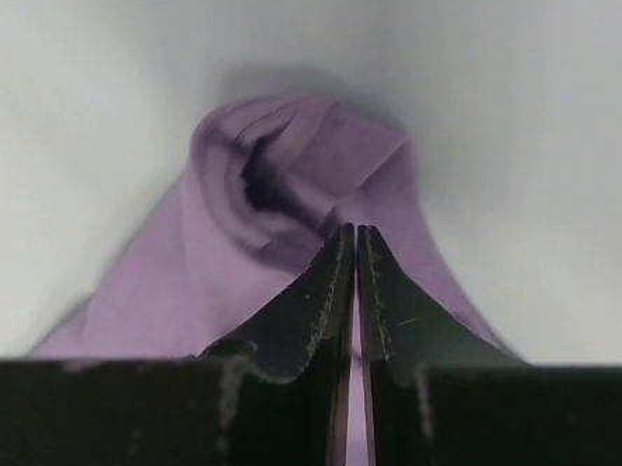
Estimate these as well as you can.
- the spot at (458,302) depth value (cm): 17.2
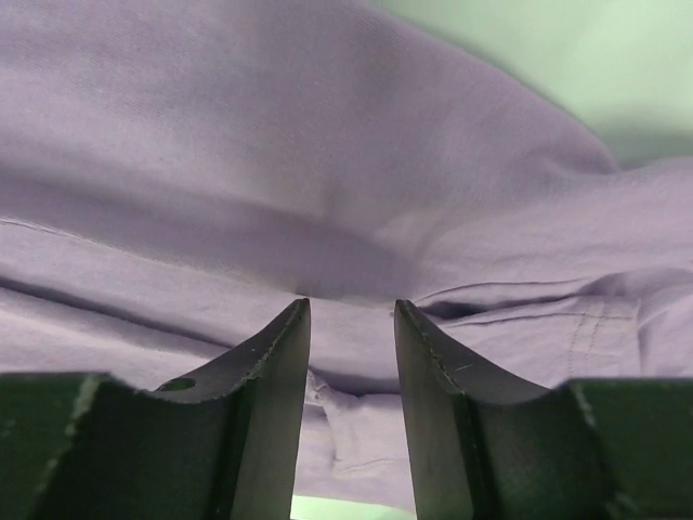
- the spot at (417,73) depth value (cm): 12.1
